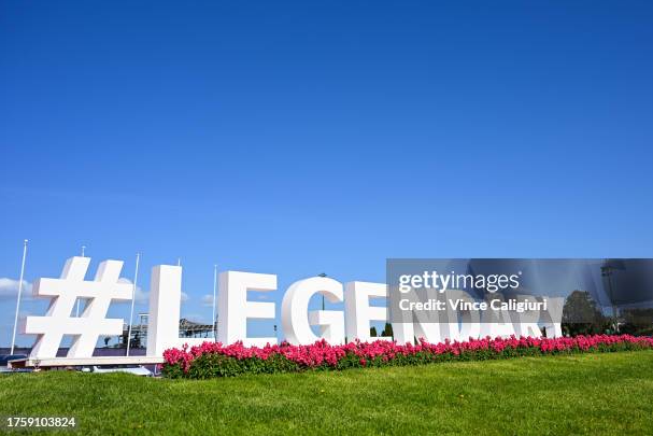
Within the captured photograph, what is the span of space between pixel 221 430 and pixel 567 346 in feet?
67.8

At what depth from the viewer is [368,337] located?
1791 cm

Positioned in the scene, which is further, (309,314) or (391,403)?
(309,314)

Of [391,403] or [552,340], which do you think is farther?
[552,340]

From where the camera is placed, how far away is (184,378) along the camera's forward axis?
12099 mm

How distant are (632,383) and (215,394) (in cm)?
1023

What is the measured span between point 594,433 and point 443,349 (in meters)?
10.7

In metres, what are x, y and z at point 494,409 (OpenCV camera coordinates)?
(2.86, 3.26, 9.18)

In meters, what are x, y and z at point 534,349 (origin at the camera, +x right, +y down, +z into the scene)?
(8.52, 5.39, 22.12)

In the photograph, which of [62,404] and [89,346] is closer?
[62,404]

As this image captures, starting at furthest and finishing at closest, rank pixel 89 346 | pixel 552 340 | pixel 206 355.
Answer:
pixel 552 340 → pixel 89 346 → pixel 206 355

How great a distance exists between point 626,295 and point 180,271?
34.7 meters

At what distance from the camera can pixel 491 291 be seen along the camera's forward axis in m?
26.2

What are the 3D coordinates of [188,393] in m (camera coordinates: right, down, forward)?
(-2.50, 3.18, 9.78)

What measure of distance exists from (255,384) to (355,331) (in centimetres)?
724

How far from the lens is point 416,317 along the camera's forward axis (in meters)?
20.2

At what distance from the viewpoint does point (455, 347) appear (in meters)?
19.0

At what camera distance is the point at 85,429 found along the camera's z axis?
7.06m

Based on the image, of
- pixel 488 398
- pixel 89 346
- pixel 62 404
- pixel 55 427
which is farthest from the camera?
pixel 89 346

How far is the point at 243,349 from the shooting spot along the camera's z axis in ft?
43.1

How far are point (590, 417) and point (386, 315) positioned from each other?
1049 centimetres

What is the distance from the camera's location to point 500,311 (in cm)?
2423

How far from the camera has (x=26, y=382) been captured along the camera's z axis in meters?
10.4
